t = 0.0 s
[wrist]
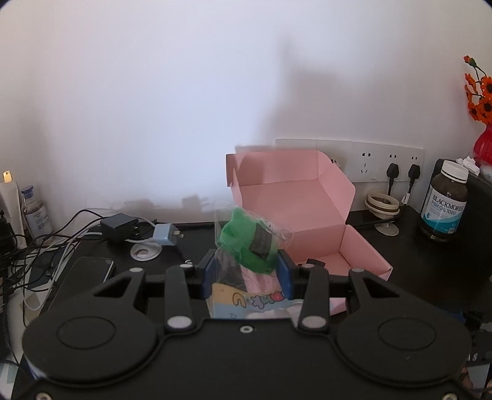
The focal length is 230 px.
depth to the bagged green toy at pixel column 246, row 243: 0.14 meters
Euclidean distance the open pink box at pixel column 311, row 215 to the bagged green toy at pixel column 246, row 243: 0.22 meters
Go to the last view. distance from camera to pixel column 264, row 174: 0.39 meters
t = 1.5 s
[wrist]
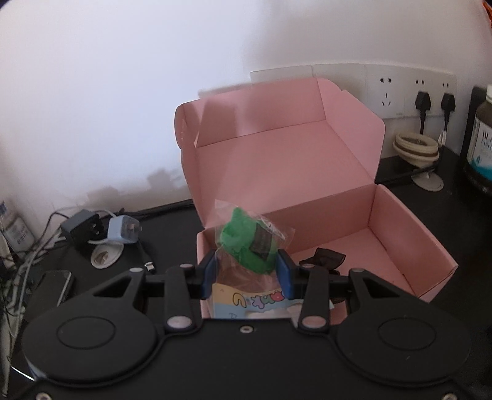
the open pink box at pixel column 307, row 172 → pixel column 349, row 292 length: 0.14 meters
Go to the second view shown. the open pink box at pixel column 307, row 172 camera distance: 0.21 meters
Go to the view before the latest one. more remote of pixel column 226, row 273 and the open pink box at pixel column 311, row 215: The open pink box at pixel column 311, row 215
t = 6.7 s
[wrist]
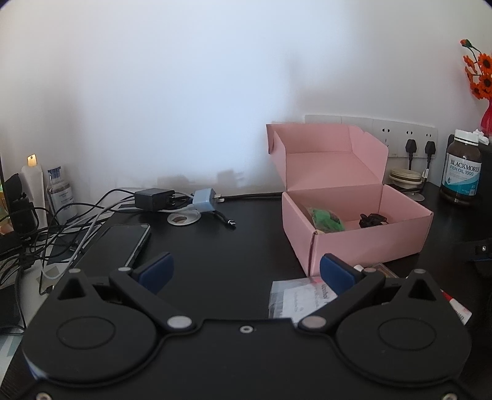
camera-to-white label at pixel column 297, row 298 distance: 0.20 meters
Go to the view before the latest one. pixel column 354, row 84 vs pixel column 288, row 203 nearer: Pixel column 288, row 203
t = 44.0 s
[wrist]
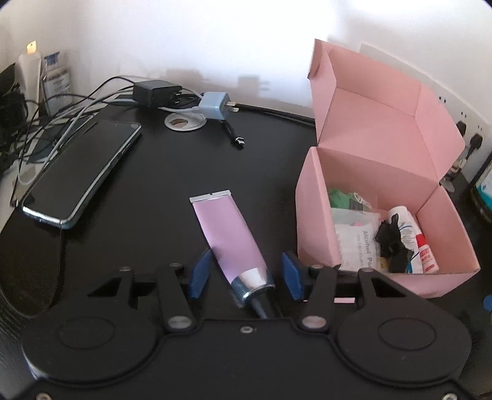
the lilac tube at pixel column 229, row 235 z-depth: 0.17 meters
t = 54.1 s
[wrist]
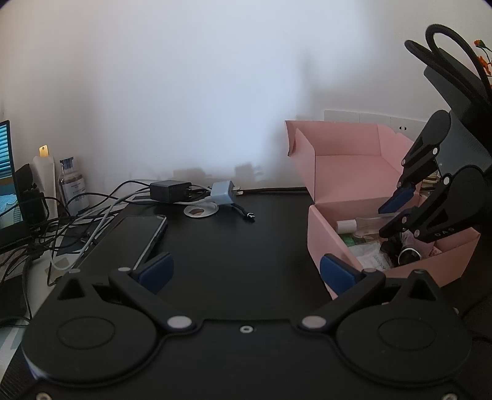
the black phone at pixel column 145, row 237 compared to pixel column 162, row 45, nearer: The black phone at pixel column 145, row 237
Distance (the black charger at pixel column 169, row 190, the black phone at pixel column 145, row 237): 0.12 meters
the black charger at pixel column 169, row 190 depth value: 0.37 meters
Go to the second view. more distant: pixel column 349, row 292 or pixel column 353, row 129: Pixel column 353, row 129
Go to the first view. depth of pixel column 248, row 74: 0.36 meters
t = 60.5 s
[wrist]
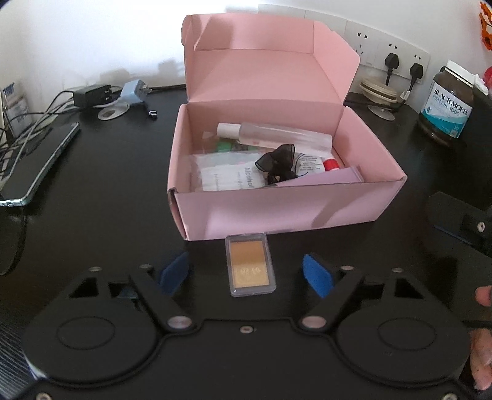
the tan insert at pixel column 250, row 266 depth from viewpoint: 0.15 meters
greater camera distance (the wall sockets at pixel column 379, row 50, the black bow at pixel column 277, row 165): The wall sockets
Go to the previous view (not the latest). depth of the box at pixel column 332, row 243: 0.18 meters
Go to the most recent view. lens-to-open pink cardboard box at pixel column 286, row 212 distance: 0.16 meters
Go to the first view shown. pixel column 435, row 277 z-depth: 0.28 meters
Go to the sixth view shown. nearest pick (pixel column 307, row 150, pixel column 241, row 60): Pixel column 307, row 150
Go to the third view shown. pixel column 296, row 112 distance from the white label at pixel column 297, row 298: 0.36 meters
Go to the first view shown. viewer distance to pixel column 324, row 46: 0.35 meters
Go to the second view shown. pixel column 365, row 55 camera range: 0.26 meters
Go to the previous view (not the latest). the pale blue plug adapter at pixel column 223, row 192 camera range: 0.36 meters
